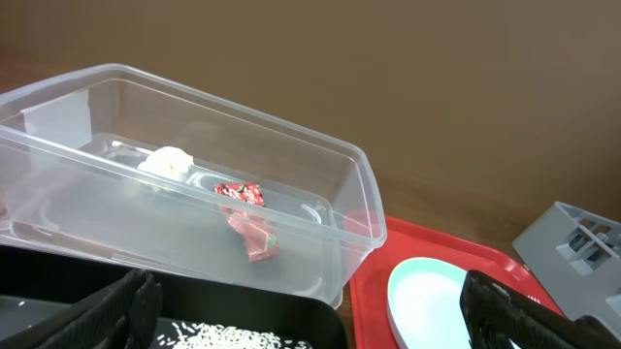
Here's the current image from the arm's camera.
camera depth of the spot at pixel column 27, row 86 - 0.25 metres.
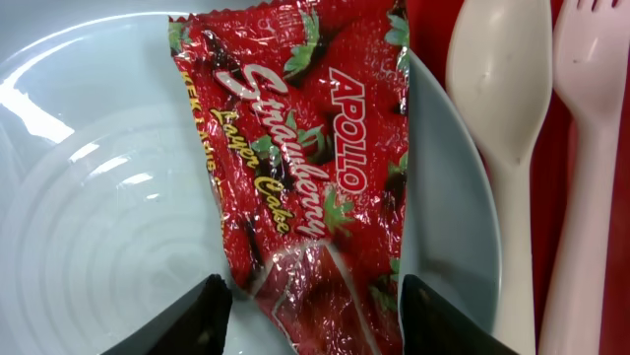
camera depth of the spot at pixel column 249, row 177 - 0.08 metres.
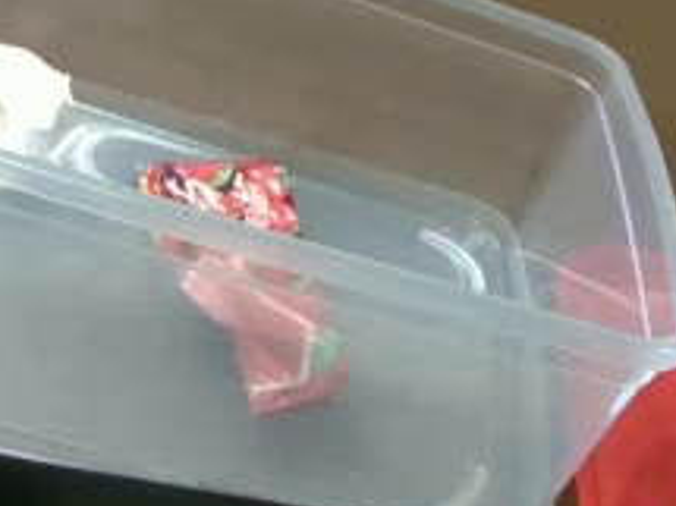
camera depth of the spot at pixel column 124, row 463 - 0.29 metres.
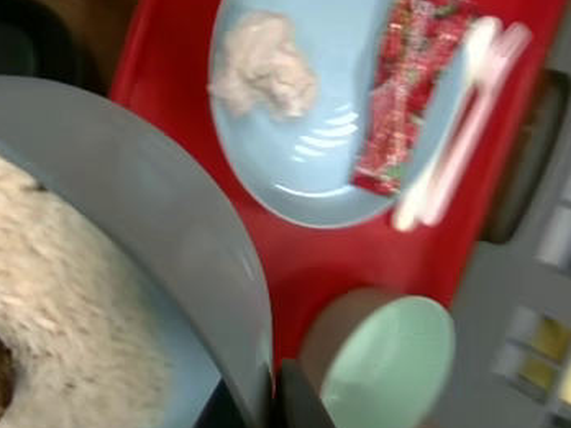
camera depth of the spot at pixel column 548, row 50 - 0.44 metres.
